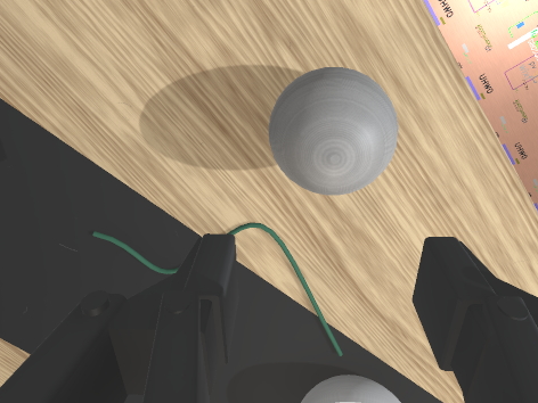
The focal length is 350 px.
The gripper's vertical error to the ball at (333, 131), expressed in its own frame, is 9 mm up.
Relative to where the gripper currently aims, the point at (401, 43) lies 53 mm right and 39 mm up.
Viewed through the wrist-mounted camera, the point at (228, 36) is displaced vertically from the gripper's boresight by 42 mm up.
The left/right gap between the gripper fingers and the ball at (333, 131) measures 10 mm right.
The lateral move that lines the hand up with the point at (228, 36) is 45 mm left.
